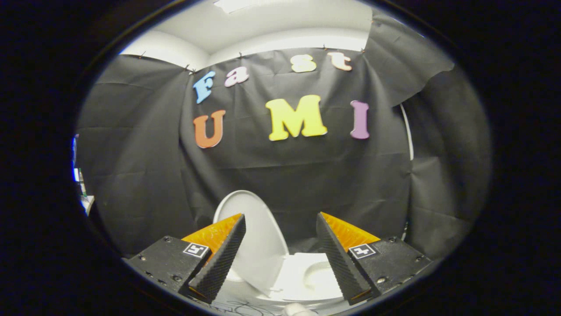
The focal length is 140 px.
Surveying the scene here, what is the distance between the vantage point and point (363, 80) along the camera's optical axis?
0.803m

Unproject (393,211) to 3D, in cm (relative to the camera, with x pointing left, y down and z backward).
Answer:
(-82.0, 44.3, -74.4)

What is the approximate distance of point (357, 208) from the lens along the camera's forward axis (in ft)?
2.982

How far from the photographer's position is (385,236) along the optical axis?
0.733m

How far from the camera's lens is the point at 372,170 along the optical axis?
34.33 inches

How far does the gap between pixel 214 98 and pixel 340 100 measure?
3.440 ft

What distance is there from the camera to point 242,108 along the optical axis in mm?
1000

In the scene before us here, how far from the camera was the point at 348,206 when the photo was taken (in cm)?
92.4

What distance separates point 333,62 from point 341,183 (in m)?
1.099

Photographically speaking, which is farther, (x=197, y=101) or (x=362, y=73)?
(x=197, y=101)

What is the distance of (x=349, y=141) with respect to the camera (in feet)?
2.922

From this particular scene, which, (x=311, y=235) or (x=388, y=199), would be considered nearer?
(x=388, y=199)

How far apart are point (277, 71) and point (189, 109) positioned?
0.891 meters

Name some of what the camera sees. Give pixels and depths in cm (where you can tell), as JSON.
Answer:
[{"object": "toilet seat", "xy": [315, 277]}, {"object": "black cloth wall", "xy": [306, 176], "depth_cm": 95.7}, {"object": "toilet lid", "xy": [254, 237]}]

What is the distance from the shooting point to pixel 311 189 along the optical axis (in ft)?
3.145

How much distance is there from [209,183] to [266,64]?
1257 mm

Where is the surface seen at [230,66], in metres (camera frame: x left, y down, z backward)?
(0.515, -1.023, -0.982)
